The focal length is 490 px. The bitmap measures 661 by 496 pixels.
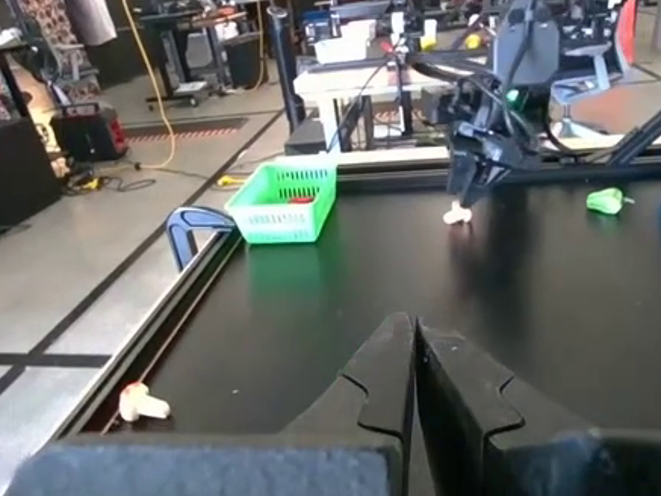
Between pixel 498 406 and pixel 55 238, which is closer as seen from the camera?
pixel 498 406

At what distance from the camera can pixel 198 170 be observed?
3.68 m

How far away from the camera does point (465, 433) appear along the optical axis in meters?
0.07

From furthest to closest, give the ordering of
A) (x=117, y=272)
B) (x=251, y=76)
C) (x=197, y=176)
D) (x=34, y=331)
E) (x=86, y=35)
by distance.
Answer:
(x=251, y=76) > (x=86, y=35) > (x=197, y=176) > (x=117, y=272) > (x=34, y=331)

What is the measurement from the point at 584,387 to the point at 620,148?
431 millimetres

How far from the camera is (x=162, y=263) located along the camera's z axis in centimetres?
251.2

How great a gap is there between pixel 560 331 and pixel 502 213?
22.5 cm

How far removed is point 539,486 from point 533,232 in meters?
0.54

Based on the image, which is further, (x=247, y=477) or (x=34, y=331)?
(x=34, y=331)

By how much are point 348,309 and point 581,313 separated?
209mm

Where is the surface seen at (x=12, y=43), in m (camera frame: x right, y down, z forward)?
(-2.167, -1.406, 3.547)

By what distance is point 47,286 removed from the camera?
8.174 ft

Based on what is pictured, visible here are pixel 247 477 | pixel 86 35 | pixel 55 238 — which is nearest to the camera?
pixel 247 477

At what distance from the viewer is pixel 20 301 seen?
94.28 inches

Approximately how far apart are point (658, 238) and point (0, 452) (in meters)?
1.84

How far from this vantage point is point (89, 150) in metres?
4.05

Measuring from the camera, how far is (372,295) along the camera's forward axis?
0.48 metres

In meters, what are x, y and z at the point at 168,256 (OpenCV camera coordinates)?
(-0.816, 0.043, 2.573)

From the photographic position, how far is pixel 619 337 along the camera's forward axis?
1.223 ft

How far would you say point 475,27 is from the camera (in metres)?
1.80

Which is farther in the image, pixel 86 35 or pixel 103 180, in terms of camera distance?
pixel 86 35

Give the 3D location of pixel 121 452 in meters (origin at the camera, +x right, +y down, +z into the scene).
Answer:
(-0.015, 0.014, 0.035)

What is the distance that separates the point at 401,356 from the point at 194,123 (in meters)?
5.10
